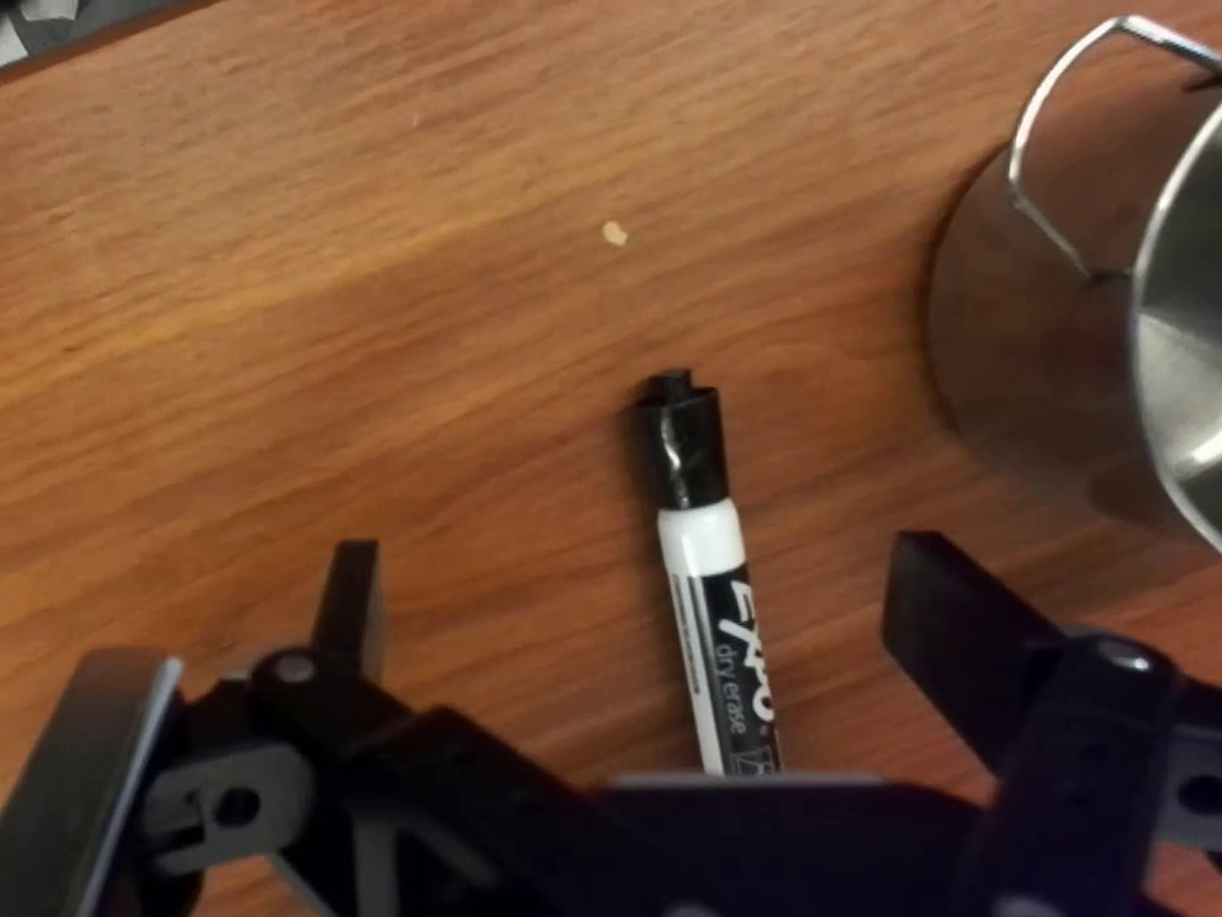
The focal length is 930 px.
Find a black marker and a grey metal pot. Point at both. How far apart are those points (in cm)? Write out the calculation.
Black marker: pixel (722, 610), depth ~ 18.7 cm
Grey metal pot: pixel (1041, 344), depth ~ 15.8 cm
Difference across the image ~ 6.8 cm
Depth difference = 18.7 - 15.8 = 2.9 cm
Straight-line distance = sqrt(difference across the image**2 + depth difference**2) = sqrt(6.8**2 + 2.9**2) = 7.4 cm
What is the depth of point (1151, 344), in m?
0.200
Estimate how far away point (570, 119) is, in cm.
19.3
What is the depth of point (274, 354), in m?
0.198
